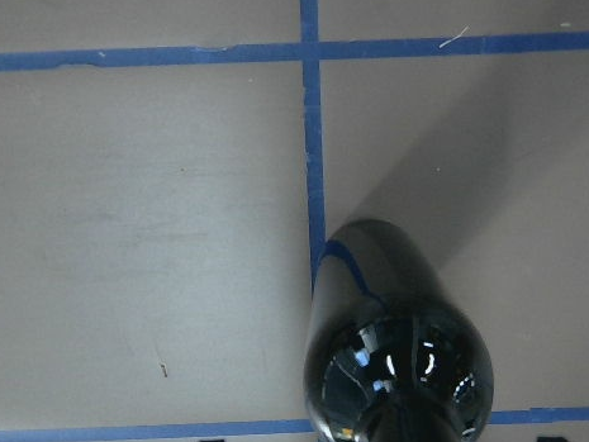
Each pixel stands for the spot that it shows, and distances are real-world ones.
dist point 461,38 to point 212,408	27.8 cm.
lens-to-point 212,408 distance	38.8 cm.
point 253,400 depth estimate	38.5 cm.
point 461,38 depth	33.1 cm.
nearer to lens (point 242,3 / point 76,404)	Point 242,3.
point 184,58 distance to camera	34.2 cm.
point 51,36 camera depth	34.3 cm.
